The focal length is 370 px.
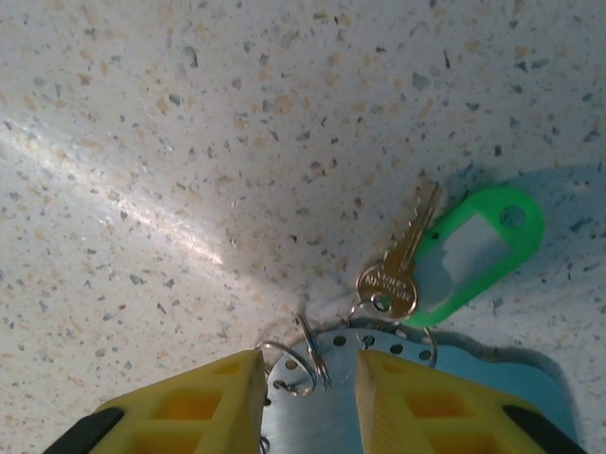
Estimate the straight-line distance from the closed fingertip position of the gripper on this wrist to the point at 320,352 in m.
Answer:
0.03

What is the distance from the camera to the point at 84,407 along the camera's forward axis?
5.27 inches

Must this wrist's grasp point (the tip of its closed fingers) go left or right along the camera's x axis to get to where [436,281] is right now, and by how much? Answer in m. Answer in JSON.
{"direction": "right", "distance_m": 0.036}

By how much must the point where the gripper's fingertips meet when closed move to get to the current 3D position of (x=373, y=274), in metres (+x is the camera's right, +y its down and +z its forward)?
(0.019, -0.022, 0.015)

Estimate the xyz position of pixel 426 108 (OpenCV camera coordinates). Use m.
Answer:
(0.030, -0.030, 0.089)

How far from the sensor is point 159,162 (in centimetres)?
9.5

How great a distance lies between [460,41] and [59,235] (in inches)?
4.54

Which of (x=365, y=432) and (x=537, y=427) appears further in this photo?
(x=365, y=432)

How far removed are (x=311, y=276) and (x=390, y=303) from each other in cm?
2.4

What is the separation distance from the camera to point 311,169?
0.10 meters

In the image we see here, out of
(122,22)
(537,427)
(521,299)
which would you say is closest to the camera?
(537,427)

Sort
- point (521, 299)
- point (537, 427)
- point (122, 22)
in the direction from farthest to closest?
point (521, 299) > point (122, 22) > point (537, 427)

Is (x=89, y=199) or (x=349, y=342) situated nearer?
(x=89, y=199)

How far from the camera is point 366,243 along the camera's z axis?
0.346 ft

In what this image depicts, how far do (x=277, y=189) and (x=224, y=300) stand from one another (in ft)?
0.13

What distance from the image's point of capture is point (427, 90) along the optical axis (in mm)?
88

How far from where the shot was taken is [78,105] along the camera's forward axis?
3.49 inches

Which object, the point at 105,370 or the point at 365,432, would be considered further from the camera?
the point at 105,370

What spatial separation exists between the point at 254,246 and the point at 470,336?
7.6cm

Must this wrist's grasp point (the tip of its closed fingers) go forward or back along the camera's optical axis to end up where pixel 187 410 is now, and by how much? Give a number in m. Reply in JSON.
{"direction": "back", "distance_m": 0.020}

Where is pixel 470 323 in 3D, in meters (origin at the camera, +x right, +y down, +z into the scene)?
(0.053, 0.030, 0.118)

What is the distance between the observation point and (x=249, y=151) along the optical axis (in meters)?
0.09

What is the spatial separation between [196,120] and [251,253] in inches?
1.54

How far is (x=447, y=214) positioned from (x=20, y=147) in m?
0.11

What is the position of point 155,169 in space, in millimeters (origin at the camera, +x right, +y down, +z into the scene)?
(-39, -16, 96)

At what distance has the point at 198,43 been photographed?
3.27 inches

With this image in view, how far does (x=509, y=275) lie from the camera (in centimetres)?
11.0
